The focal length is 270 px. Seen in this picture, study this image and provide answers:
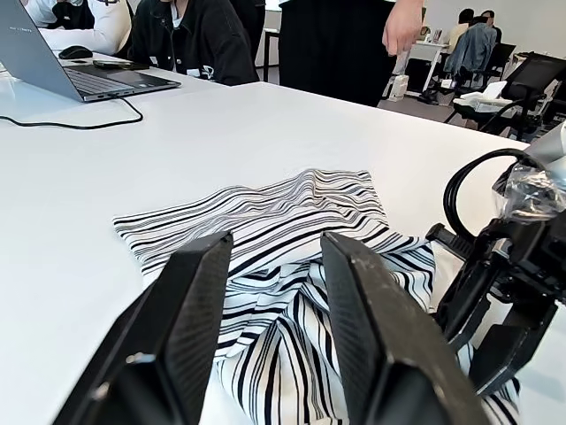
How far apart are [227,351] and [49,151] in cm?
36.5

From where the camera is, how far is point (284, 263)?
0.182 m

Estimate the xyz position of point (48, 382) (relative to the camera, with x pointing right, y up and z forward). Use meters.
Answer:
(-0.127, -0.084, 0.142)

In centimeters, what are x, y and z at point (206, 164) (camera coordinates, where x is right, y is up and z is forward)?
(-10.3, 8.4, 35.5)

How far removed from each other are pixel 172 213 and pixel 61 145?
0.230 meters

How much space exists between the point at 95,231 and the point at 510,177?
0.319 meters

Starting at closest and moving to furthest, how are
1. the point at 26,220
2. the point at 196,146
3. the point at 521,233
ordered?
1. the point at 521,233
2. the point at 26,220
3. the point at 196,146

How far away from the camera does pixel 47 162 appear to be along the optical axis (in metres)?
0.320

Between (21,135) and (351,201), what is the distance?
1.520 feet

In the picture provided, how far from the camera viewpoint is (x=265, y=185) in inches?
12.73

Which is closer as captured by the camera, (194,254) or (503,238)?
(194,254)

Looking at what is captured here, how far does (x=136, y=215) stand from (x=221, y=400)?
0.189 meters

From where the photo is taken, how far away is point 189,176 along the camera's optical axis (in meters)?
0.324

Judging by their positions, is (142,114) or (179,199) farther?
(142,114)

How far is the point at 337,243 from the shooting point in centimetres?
8.3

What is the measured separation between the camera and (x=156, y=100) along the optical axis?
55.5 centimetres

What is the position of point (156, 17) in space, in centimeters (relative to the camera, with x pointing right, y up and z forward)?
(-43.0, 70.9, 90.1)

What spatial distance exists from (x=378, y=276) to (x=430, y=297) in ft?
0.508

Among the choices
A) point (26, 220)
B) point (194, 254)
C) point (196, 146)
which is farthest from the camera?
point (196, 146)

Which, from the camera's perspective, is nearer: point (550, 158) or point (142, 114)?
point (550, 158)

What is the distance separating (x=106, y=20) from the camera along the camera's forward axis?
1.031 meters

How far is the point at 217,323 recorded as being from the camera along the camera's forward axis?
8.2cm

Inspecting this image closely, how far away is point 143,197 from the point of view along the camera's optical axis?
11.08 inches
